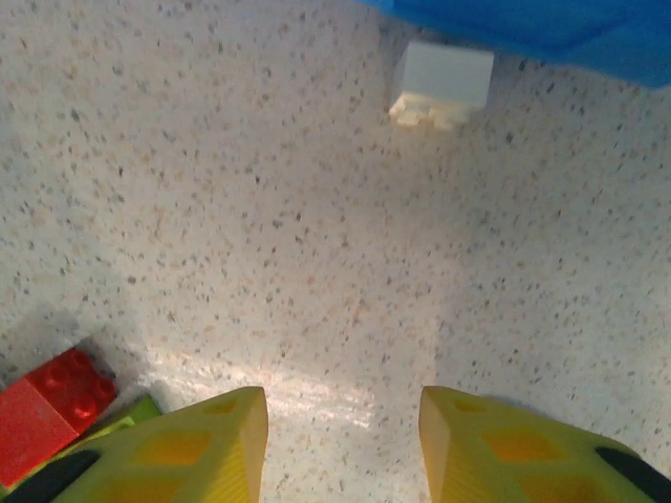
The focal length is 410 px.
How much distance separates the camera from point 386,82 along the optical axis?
17.8 centimetres

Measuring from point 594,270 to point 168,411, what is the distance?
0.214 m

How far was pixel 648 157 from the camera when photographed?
187mm

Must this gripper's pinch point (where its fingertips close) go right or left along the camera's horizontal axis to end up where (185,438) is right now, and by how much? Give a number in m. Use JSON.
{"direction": "left", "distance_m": 0.028}

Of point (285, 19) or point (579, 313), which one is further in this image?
point (579, 313)

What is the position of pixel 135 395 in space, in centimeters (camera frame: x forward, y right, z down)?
(19.3, -9.5, 6.6)

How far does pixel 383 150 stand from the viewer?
18.2cm

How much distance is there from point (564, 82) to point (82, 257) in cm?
22.9

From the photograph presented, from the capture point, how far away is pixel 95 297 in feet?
0.609

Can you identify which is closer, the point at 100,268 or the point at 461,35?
the point at 461,35

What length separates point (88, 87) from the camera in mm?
173

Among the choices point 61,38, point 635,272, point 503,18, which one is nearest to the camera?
point 503,18

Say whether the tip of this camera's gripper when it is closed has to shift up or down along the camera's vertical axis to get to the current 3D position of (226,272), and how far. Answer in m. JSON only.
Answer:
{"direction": "up", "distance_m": 0.027}

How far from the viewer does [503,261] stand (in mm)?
191

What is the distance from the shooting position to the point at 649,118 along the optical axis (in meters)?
0.184

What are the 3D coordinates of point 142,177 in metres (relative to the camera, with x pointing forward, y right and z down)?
(0.179, -0.086, -0.034)

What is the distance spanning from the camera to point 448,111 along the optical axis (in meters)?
0.158

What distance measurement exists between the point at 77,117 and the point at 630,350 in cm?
27.8

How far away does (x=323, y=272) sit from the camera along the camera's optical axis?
18.8cm

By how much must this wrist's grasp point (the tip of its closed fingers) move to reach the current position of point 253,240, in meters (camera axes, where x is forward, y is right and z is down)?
(0.092, -0.039, -0.041)

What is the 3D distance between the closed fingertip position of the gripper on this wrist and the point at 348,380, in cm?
10.6

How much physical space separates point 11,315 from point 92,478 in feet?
0.565

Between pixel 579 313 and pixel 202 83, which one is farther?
pixel 579 313

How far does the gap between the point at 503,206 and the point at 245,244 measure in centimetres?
11.9

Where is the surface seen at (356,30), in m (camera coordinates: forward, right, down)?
(0.174, 0.009, -0.096)

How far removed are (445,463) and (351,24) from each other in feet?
0.556

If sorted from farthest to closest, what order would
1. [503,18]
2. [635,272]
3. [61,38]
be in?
[635,272]
[61,38]
[503,18]
